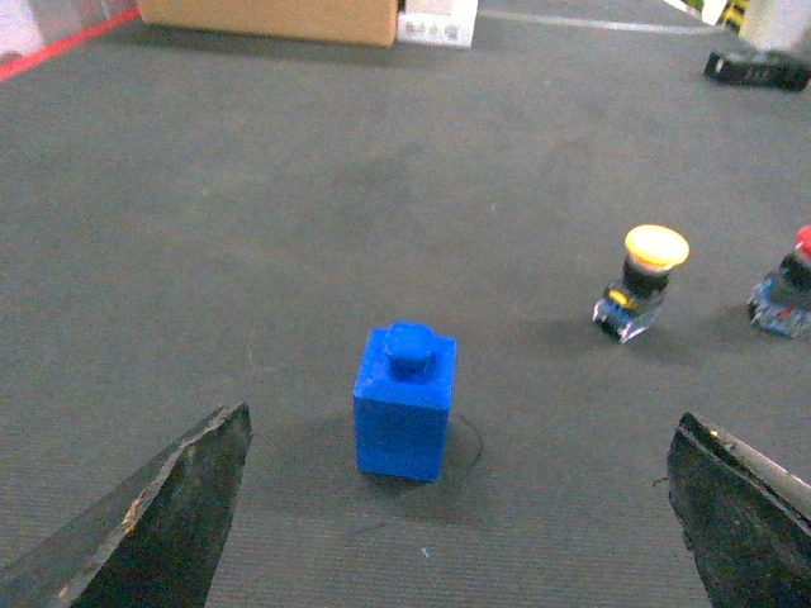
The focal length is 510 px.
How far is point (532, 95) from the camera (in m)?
0.780
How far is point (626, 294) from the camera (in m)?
0.353
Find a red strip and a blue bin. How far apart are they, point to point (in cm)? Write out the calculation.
Red strip: at (55, 47), depth ≈ 80.5 cm
Blue bin: at (403, 385), depth ≈ 24.0 cm
Difference across the image ≈ 72.4 cm
Depth difference = 80.5 - 24.0 = 56.5 cm
Total distance = sqrt(difference across the image^2 + depth difference^2) = sqrt(72.4^2 + 56.5^2) = 91.8 cm
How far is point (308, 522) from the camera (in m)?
0.262
